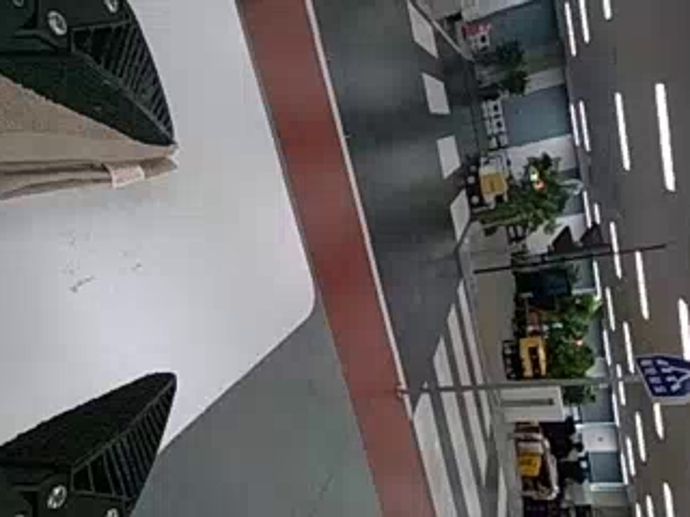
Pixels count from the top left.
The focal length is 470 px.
What's the depth to the small tag located at x=126, y=173, in m? Round it. Reply in plain English.
About 0.3 m from the camera.

how far away is the surface at x=292, y=380 from the camera in this shot
Answer in m. Round it. Reply in plain English.
2.1 m, roughly.

Seen from the camera, which is farther off, the surface at x=324, y=427 or the surface at x=609, y=429? Reply in plain English.
I think the surface at x=609, y=429.

So is the surface at x=505, y=235 further from the camera than 20 m, would you say?
No.

please estimate depth for the surface at x=229, y=126
Answer in m. Round it. Reply in plain English.
It's 0.5 m away.

From the camera, how far is the surface at x=537, y=190, in m? Round it. Reply in plain English.
Roughly 8.7 m from the viewpoint.

Please estimate how far the small tag located at x=126, y=173 lies from the surface at x=609, y=429. Answer in m. Round it. Reply in plain English.
About 15.4 m apart.

